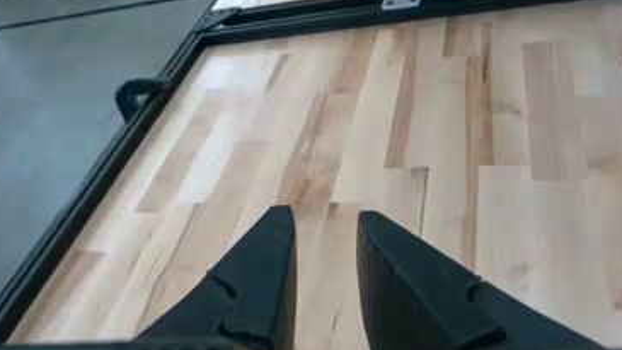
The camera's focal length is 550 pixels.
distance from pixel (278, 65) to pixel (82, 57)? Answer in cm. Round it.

282 centimeters

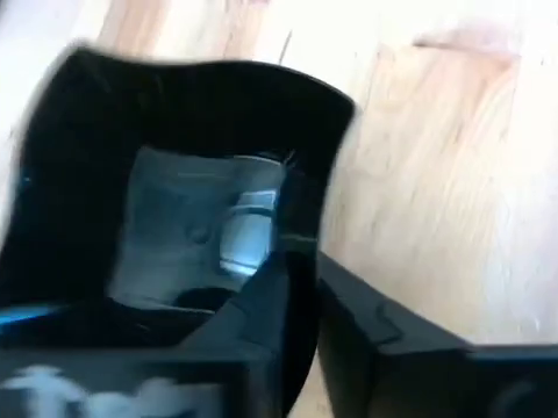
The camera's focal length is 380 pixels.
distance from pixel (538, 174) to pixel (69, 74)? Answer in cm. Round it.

15 centimeters

